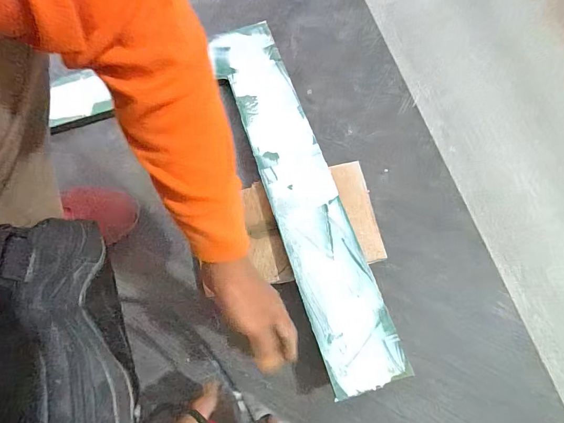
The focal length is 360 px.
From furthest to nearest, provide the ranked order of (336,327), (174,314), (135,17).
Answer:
(174,314)
(336,327)
(135,17)

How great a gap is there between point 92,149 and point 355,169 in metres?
0.44

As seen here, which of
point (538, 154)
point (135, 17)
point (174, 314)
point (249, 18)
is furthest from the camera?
point (249, 18)

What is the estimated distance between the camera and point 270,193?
532 millimetres

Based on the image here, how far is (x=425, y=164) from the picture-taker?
57.9 cm

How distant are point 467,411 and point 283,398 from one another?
24.8cm

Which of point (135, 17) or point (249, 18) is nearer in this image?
point (135, 17)

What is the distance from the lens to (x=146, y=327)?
0.52 m

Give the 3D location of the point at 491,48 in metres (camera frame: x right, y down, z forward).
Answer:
(0.374, -0.292, 0.635)

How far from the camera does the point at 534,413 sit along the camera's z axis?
0.47m

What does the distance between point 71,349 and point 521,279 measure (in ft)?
1.90

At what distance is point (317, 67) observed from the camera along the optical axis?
0.64 m

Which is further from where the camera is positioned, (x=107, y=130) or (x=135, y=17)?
(x=107, y=130)

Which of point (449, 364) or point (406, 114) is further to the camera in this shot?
point (406, 114)

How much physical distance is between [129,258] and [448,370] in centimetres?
49.2

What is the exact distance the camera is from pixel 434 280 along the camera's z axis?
53.3 cm

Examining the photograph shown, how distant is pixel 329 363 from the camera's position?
44.1 cm

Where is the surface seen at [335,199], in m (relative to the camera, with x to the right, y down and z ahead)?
(0.079, -0.017, 0.522)

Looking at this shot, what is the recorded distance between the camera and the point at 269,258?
52.4 centimetres

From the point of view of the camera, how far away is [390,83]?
24.76 inches

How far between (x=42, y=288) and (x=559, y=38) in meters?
0.86

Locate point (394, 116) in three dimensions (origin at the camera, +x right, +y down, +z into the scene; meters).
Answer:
(0.192, -0.163, 0.607)

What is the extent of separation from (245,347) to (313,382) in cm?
10.6
